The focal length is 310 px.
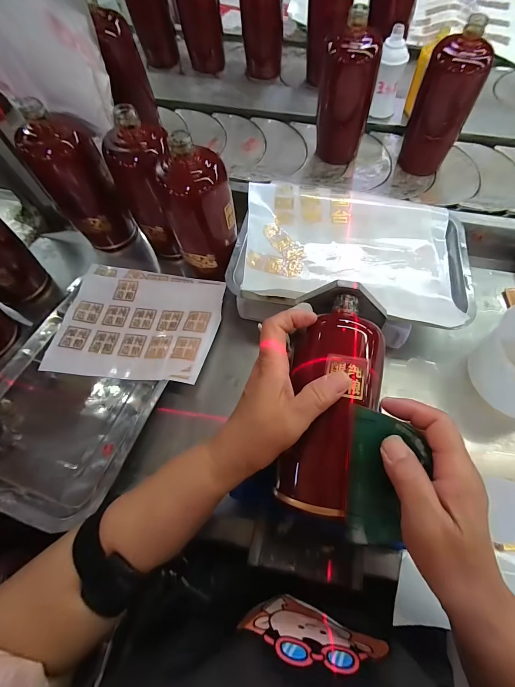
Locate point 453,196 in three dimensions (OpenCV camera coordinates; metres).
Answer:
(0.325, -0.243, 0.483)

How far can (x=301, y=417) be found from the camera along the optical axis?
0.22 metres

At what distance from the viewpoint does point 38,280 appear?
0.48 m

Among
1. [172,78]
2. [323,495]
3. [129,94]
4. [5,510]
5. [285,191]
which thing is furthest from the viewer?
[172,78]

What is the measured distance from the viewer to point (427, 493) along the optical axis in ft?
0.59

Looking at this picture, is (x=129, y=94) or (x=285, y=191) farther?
(x=129, y=94)

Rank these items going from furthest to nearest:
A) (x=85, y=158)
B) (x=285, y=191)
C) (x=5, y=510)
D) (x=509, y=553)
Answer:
(x=285, y=191) → (x=85, y=158) → (x=5, y=510) → (x=509, y=553)

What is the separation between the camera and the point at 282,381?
24.1 centimetres

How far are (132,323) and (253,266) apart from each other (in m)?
0.18

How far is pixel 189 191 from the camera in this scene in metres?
0.35

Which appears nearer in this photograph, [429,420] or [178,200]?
[429,420]

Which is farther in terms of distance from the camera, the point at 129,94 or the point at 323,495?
the point at 129,94

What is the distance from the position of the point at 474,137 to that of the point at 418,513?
0.67 metres

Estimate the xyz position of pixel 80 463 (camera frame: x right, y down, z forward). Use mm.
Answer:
(-189, 130, 360)

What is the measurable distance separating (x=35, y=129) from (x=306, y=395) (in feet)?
1.41

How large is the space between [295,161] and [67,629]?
642 mm

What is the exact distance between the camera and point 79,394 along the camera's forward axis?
0.40 meters

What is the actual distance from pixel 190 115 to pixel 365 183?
1.190 ft

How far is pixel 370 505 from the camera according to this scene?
0.22 metres

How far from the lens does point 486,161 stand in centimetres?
50.9

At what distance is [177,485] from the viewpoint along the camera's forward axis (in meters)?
0.24

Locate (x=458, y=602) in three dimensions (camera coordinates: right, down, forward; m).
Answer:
(0.116, 0.148, 0.170)

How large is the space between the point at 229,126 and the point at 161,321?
1.383 ft
